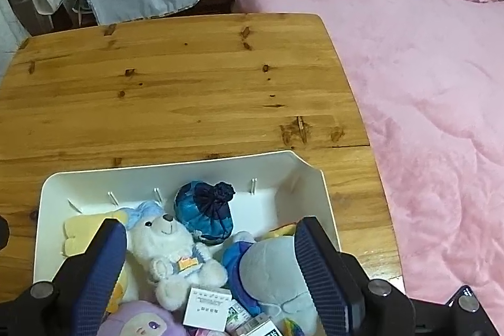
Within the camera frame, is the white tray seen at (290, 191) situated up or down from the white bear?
Up.
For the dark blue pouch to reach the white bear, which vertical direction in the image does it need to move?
Down.
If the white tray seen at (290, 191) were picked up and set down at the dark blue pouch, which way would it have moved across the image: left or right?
Left.
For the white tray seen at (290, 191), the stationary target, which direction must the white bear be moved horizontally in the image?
Right.
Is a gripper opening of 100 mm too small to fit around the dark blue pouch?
Nope.
